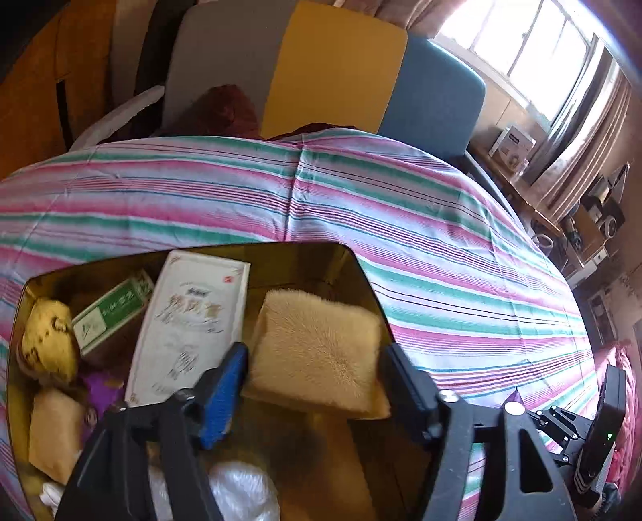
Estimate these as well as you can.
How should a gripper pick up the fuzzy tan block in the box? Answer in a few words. Grip its sides gently.
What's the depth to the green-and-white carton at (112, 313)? 4.6 in
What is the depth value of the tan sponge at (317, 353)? 4.1 in
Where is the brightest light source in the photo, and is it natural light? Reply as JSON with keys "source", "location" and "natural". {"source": "window", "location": "top right", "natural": true}
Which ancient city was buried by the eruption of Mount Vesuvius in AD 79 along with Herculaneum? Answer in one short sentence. Pompeii was buried by the eruption.
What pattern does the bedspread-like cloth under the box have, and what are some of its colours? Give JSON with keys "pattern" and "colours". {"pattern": "stripes", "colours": ["pink", "green", "white"]}
